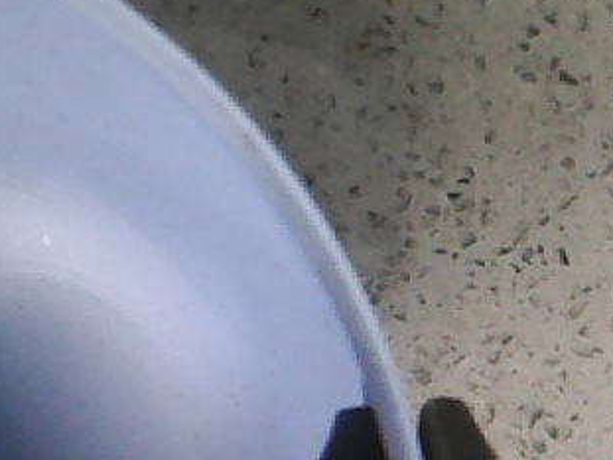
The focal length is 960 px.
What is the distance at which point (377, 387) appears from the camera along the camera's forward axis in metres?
0.102

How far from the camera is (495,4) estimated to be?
0.152 metres

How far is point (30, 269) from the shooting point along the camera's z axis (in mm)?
153

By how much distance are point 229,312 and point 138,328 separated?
0.62 inches

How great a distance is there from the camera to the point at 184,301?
14.8 centimetres

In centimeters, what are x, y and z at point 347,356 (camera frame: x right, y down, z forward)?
(0.6, 1.8, 13.5)

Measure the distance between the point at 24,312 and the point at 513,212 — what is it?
78 millimetres

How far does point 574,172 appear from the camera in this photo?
0.498 feet

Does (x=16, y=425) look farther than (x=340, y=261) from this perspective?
Yes

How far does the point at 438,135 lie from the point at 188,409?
0.192 ft

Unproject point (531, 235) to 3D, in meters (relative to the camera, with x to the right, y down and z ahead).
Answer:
(0.036, 0.001, 0.154)

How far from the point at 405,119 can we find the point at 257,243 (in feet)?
0.116

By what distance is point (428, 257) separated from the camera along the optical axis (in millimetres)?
157

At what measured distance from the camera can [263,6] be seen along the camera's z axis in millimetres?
158

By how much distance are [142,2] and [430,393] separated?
8.0cm

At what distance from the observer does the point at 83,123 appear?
135 mm

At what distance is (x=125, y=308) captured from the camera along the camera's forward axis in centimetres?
15.2

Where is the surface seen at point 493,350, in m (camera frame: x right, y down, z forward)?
(0.031, 0.020, 0.156)

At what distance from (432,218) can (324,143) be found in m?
0.022

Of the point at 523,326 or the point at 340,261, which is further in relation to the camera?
the point at 523,326
